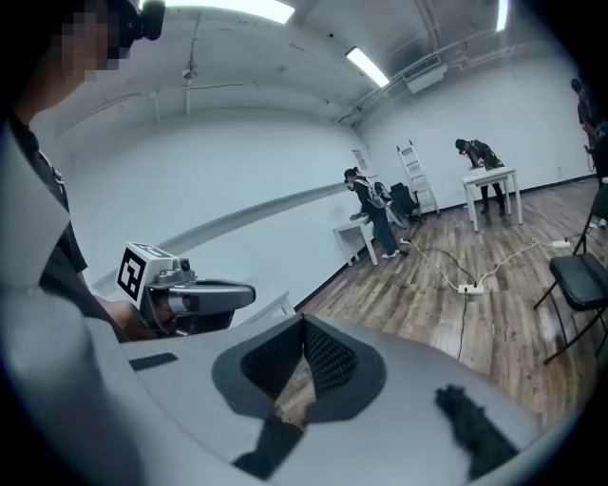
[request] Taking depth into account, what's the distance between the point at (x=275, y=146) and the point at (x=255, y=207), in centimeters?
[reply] 111.3
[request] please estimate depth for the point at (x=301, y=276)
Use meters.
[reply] 2.027
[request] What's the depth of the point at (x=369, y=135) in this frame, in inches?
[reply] 135.8
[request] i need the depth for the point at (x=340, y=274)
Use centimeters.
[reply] 244.1
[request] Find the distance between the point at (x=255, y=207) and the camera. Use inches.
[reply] 65.5
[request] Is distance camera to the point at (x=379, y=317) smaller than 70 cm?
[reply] No
